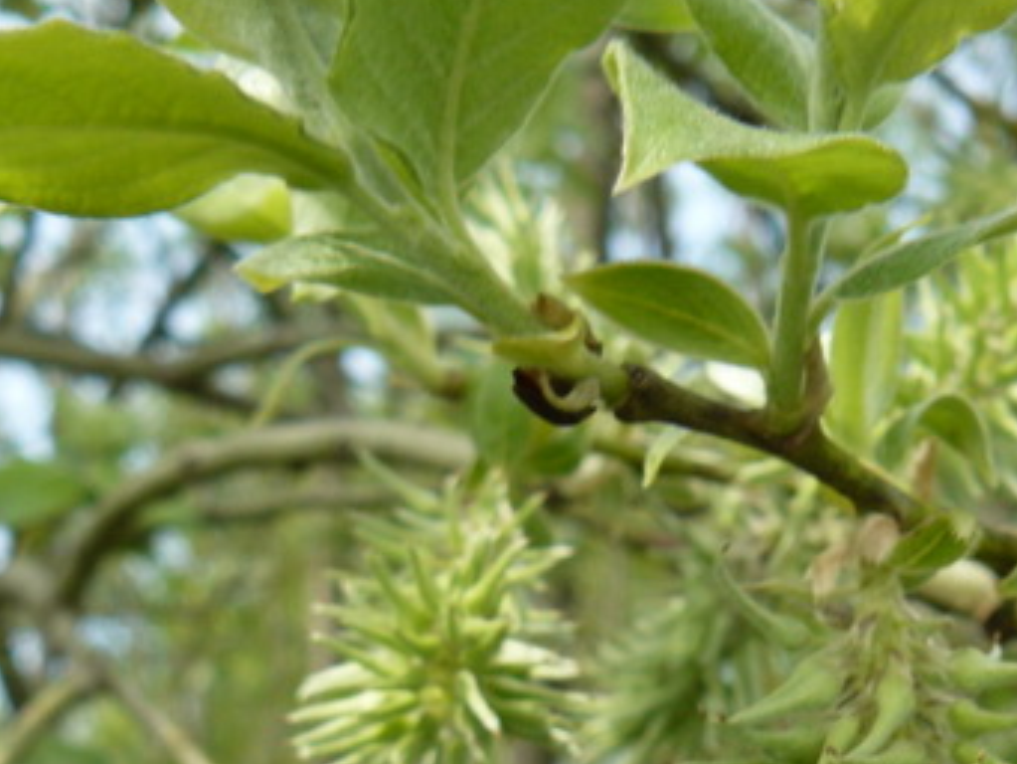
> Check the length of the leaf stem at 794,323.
1.4 centimetres.
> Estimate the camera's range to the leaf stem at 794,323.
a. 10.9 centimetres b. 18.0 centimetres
b
